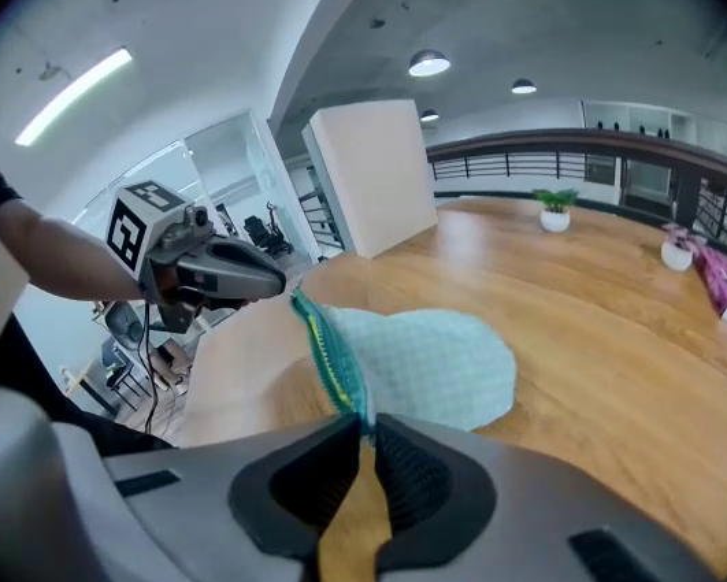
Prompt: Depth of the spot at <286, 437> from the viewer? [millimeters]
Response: 69mm

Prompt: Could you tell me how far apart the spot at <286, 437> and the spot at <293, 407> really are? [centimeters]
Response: 15.3cm

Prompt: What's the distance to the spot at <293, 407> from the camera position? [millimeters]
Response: 198mm

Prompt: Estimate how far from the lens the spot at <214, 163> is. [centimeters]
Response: 306.5cm

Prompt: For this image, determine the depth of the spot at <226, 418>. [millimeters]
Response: 206mm

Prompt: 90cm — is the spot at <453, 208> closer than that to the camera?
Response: yes

